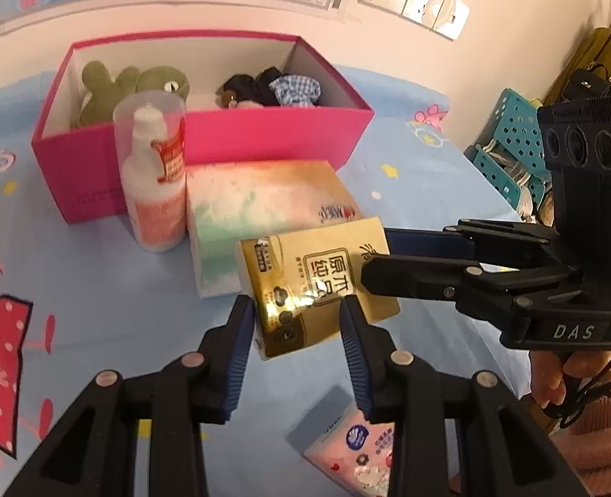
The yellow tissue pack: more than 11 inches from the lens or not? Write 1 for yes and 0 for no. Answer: 0
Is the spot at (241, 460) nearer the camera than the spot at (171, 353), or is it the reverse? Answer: The spot at (241, 460)
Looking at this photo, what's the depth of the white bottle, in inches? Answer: 5.8 inches
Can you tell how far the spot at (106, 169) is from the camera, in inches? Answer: 6.6 inches
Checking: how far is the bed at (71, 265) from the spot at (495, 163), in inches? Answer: 37.9 inches
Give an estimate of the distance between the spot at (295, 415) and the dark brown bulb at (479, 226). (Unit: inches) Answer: No dark brown bulb in view
